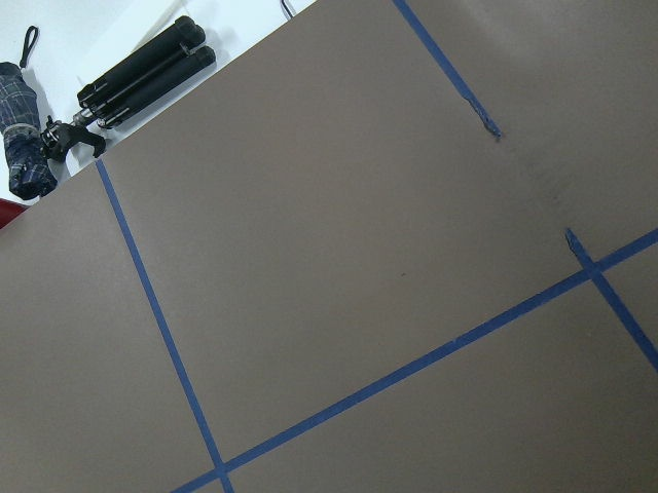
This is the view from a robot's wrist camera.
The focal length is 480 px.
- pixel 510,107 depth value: 46.0 cm
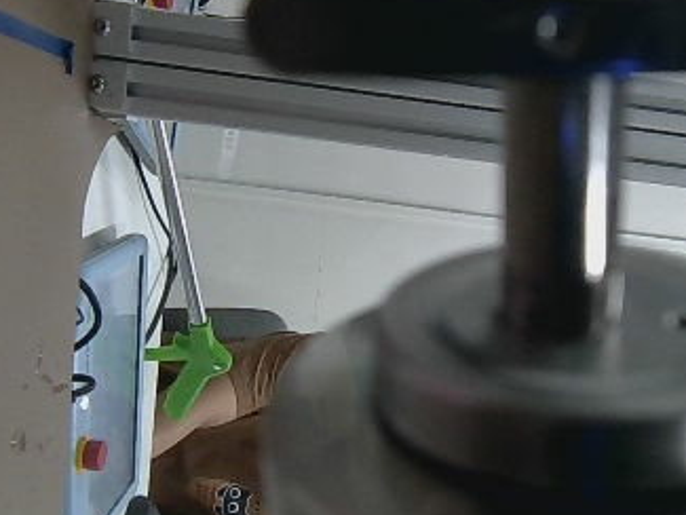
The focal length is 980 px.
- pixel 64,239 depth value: 59.7 cm
